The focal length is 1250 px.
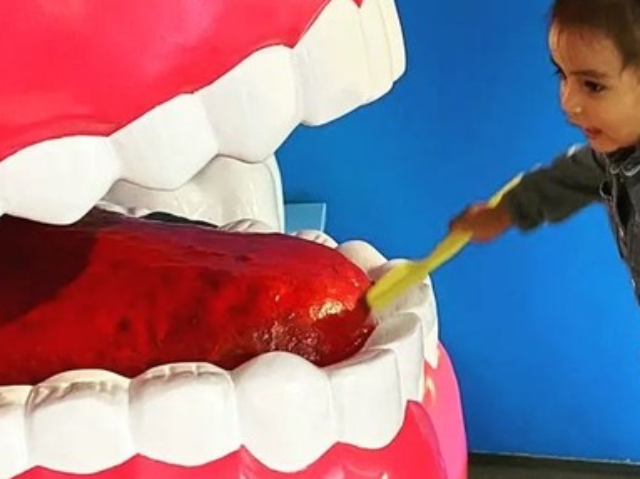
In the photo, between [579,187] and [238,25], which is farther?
[579,187]

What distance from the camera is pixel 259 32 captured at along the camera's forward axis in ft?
1.97

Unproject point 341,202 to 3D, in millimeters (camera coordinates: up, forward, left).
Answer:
(59, 2002, -35)

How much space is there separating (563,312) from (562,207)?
2.38 feet

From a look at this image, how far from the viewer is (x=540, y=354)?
2.05 meters

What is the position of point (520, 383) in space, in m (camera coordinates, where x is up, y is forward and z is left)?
(-0.24, 2.08, -0.33)

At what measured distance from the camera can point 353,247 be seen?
914 millimetres

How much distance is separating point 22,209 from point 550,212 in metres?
0.81

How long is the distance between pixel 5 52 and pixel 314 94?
0.17 m

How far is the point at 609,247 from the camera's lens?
1.95 m

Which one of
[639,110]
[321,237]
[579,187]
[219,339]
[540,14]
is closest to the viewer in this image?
[219,339]

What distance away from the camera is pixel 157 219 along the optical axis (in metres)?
0.93

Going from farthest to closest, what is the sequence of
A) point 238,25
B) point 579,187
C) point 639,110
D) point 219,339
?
point 579,187, point 639,110, point 219,339, point 238,25

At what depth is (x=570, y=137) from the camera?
74.5 inches

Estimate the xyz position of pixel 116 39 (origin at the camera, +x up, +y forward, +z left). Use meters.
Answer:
(0.09, 0.56, 0.09)

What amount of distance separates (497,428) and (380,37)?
152 centimetres

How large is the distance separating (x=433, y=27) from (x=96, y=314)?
1.23 m

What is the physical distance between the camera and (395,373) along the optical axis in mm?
682

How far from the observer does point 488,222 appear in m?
1.28

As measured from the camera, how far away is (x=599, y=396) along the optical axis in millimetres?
2051

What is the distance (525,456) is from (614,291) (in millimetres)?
348

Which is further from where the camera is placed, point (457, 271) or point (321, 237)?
point (457, 271)

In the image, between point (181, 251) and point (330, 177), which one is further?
point (330, 177)
